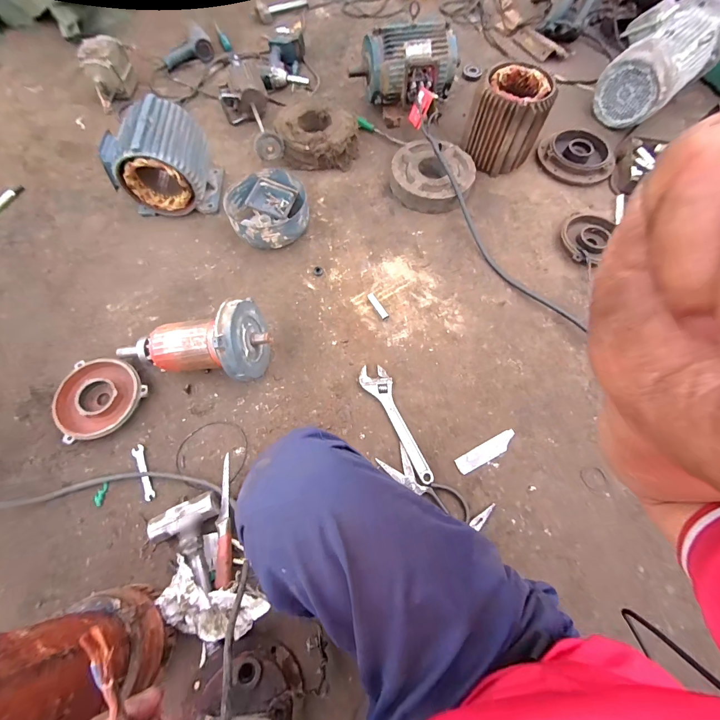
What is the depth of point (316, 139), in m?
1.038
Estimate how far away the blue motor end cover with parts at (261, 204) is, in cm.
94.5
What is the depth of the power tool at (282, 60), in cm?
121.6
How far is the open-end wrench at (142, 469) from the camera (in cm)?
73.3
